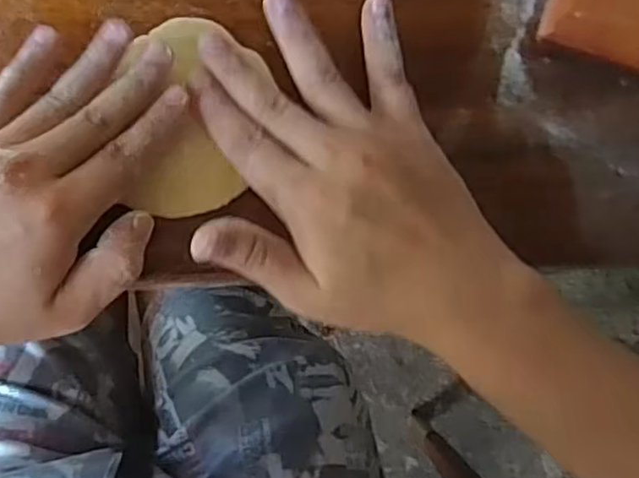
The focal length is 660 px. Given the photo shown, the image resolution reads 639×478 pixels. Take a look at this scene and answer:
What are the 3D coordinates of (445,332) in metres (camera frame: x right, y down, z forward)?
(0.051, 0.039, 0.294)

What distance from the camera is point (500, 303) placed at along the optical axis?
11.58 inches

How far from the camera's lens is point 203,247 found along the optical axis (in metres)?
0.275

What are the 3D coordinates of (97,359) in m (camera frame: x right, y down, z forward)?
(-0.184, 0.099, 0.523)

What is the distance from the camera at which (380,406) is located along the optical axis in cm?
109.9

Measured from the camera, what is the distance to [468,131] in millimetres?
354

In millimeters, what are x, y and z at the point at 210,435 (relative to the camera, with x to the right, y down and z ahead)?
(-83, 144, 481)

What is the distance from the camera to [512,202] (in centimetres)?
35.3

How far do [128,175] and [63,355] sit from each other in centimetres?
27.3

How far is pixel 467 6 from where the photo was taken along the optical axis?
0.359 metres

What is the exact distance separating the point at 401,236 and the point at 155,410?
1.017 ft

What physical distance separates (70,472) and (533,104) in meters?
0.364

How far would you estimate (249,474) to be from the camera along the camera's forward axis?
1.520ft

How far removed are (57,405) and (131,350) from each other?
117 millimetres

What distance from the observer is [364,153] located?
0.297 metres

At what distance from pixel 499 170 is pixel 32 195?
229mm

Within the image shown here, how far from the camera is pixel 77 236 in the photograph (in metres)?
0.276
